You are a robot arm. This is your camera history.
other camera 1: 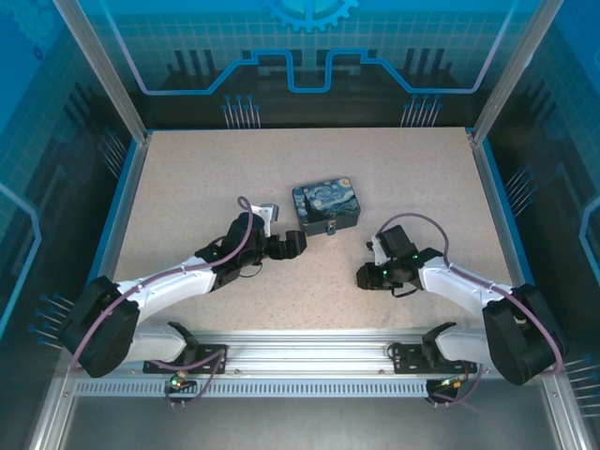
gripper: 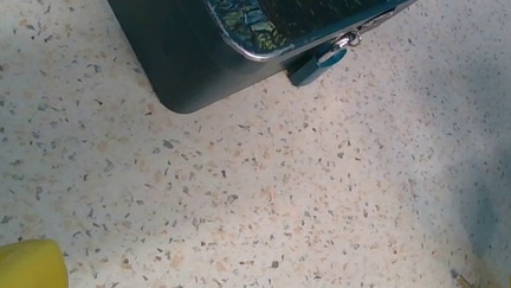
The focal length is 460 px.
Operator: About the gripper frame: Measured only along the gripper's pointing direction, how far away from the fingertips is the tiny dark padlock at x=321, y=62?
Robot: 14.8 cm
